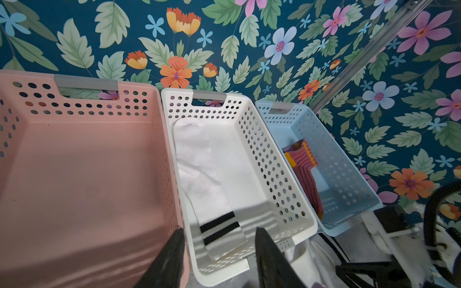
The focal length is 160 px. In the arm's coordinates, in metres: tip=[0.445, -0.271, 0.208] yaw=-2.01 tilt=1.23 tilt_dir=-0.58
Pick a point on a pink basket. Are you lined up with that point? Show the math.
Pink basket: at (90, 210)
Where the gripper would land if lowered straight down: (176, 272)
Gap right in the picture ≈ -0.132 m
Gap up in the picture ≈ 0.063 m
Picture right, in the arm's axes = (cos(yaw), sin(yaw)) = (cos(-2.01), sin(-2.01)) = (-0.425, -0.905)
Picture up, in the arm's axes = (-sin(yaw), cos(yaw)) = (0.905, -0.425)
Move = gap right × picture right + gap up × picture up = -0.132 × (-0.425, -0.905) + 0.063 × (0.905, -0.425) = (0.113, 0.093) m
New position = tip + move = (0.445, -0.271) + (0.113, 0.093) = (0.558, -0.178) m
Length of the move = √(0.113² + 0.093²) = 0.146 m
Lined up (within 0.02 m)? 0.146 ≥ 0.02, so no
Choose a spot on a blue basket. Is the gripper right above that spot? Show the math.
Blue basket: at (348, 196)
Where the gripper would land if lowered straight down: (176, 272)
Gap right in the picture ≈ 0.396 m
Gap up in the picture ≈ 0.153 m
Picture right, in the arm's axes = (cos(yaw), sin(yaw)) = (cos(-2.01), sin(-2.01)) = (-0.425, -0.905)
Picture up, in the arm's axes = (-sin(yaw), cos(yaw)) = (0.905, -0.425)
Move = gap right × picture right + gap up × picture up = 0.396 × (-0.425, -0.905) + 0.153 × (0.905, -0.425) = (-0.030, -0.423) m
New position = tip + move = (0.445, -0.271) + (-0.030, -0.423) = (0.415, -0.694) m
Length of the move = √((-0.030)² + (-0.423)²) = 0.424 m
Lined up (within 0.02 m)? 0.424 ≥ 0.02, so no
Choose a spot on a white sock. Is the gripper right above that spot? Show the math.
White sock: at (223, 235)
Where the gripper would land if lowered straight down: (176, 272)
Gap right in the picture ≈ 0.069 m
Gap up in the picture ≈ 0.049 m
Picture right, in the arm's axes = (cos(yaw), sin(yaw)) = (cos(-2.01), sin(-2.01)) = (-0.425, -0.905)
Picture up, in the arm's axes = (-sin(yaw), cos(yaw)) = (0.905, -0.425)
Move = gap right × picture right + gap up × picture up = 0.069 × (-0.425, -0.905) + 0.049 × (0.905, -0.425) = (0.015, -0.083) m
New position = tip + move = (0.445, -0.271) + (0.015, -0.083) = (0.460, -0.354) m
Length of the move = √(0.015² + (-0.083)²) = 0.084 m
Lined up (within 0.02 m)? 0.084 ≥ 0.02, so no
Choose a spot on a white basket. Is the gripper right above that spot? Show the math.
White basket: at (266, 199)
Where the gripper would land if lowered straight down: (176, 272)
Gap right in the picture ≈ 0.169 m
Gap up in the picture ≈ 0.124 m
Picture right, in the arm's axes = (cos(yaw), sin(yaw)) = (cos(-2.01), sin(-2.01)) = (-0.425, -0.905)
Picture up, in the arm's axes = (-sin(yaw), cos(yaw)) = (0.905, -0.425)
Move = gap right × picture right + gap up × picture up = 0.169 × (-0.425, -0.905) + 0.124 × (0.905, -0.425) = (0.040, -0.206) m
New position = tip + move = (0.445, -0.271) + (0.040, -0.206) = (0.485, -0.477) m
Length of the move = √(0.040² + (-0.206)²) = 0.210 m
Lined up (within 0.02 m)? 0.210 ≥ 0.02, so no
